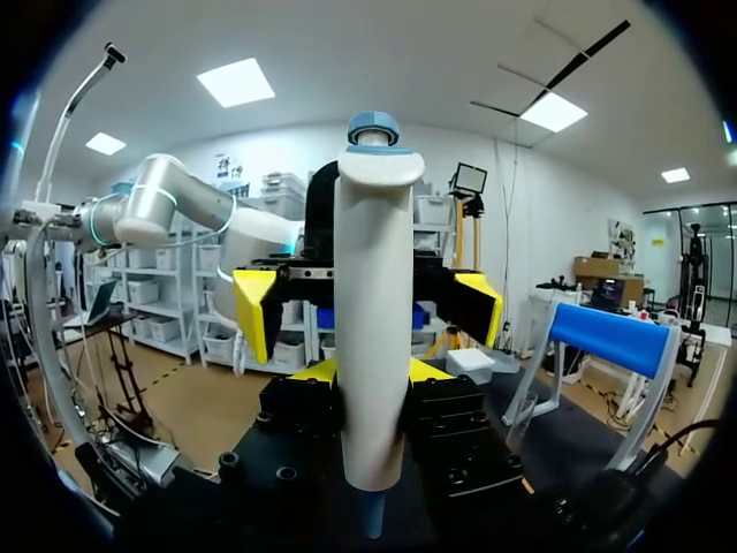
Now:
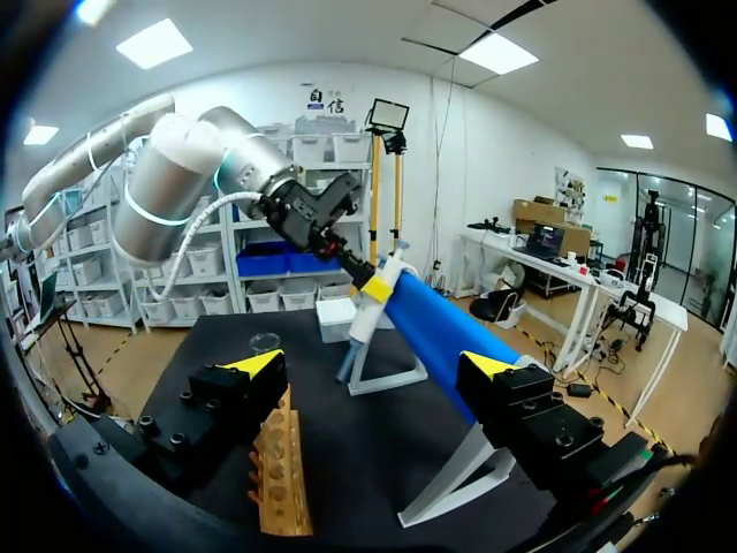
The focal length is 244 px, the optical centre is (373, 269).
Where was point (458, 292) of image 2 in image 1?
[525, 351]
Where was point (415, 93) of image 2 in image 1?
[482, 156]
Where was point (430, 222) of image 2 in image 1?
[500, 285]
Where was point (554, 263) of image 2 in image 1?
[617, 313]
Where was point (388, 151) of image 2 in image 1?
[465, 214]
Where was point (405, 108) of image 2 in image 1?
[484, 172]
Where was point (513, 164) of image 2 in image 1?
[571, 221]
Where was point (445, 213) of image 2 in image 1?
[513, 275]
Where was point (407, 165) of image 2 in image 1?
[483, 228]
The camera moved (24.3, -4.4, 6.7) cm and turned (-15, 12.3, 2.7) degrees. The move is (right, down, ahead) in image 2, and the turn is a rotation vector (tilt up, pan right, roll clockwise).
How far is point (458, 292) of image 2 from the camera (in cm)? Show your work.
Same point in image 1: (525, 351)
Lens distortion: too large to triangulate
Depth by eye ~ 272.1 cm
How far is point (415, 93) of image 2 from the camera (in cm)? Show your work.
Same point in image 1: (482, 156)
Lens distortion: too large to triangulate
Depth by eye ~ 214.8 cm
